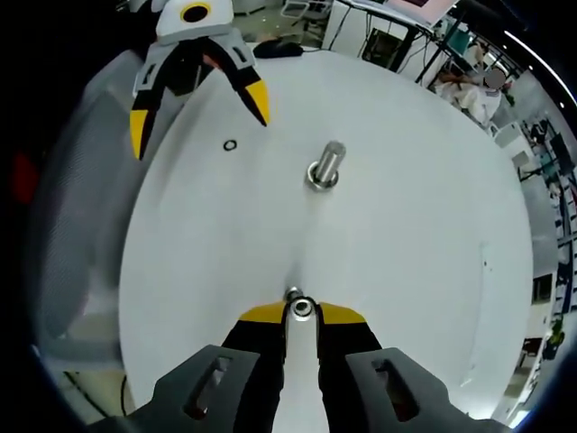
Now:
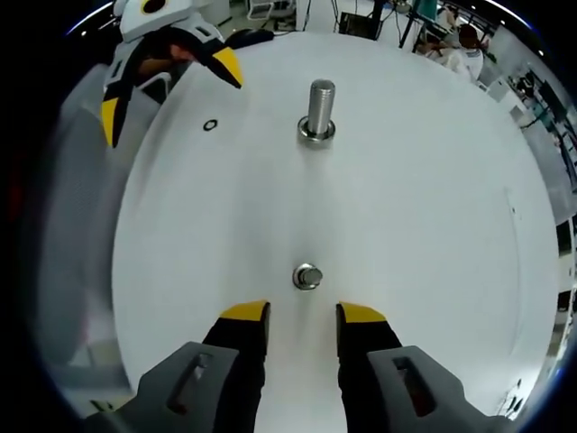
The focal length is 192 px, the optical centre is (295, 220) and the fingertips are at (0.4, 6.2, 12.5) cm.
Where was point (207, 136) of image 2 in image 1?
[226, 156]
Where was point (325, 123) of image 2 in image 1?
[330, 174]
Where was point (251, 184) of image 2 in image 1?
[260, 214]
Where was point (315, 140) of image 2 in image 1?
[318, 187]
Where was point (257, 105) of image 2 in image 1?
[277, 135]
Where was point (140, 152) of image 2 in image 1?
[159, 152]
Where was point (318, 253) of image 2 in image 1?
[306, 280]
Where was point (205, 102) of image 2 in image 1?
[227, 118]
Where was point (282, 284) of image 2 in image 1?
[275, 298]
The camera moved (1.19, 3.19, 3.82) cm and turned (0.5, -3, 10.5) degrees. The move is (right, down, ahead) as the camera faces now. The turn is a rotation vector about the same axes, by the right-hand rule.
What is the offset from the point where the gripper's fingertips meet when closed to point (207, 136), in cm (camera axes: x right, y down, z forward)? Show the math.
Match in image 1: (226, 156)
Lens distortion: too large to triangulate
Depth ≈ 17.9 cm
Right of the camera ≈ -9.6 cm
Down from the camera ≈ -9.3 cm
Offset = (right, down, depth) - fingertips = (-9.6, -9.3, 17.9) - (0.4, 6.2, 12.5) = (-10.0, -15.5, 5.4) cm
Is that point where the fingertips would close? no
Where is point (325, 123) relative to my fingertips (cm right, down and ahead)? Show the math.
Match in image 1: (330, 174)
Lens distortion: too large to triangulate
Depth ≈ 14.6 cm
Right of the camera ≈ 2.5 cm
Down from the camera ≈ -8.3 cm
Offset = (right, down, depth) - fingertips = (2.5, -8.3, 14.6) - (0.4, 6.2, 12.5) = (2.1, -14.5, 2.1) cm
Is that point where the fingertips would close? no
